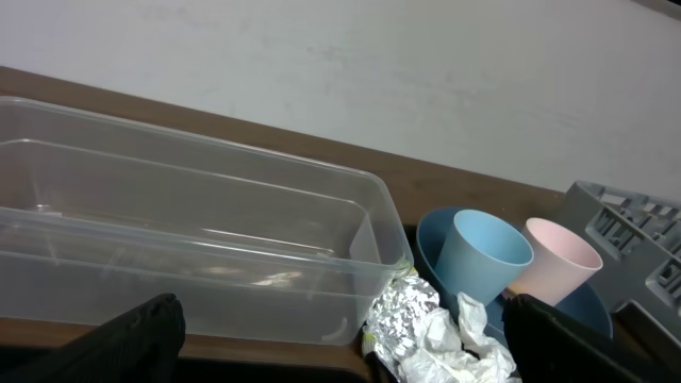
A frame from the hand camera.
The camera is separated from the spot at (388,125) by 619 mm.
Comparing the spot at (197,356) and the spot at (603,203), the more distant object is the spot at (603,203).
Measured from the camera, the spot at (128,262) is 202 mm away.
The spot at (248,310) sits 238 mm from the camera.
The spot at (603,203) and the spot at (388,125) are 339 mm apart.
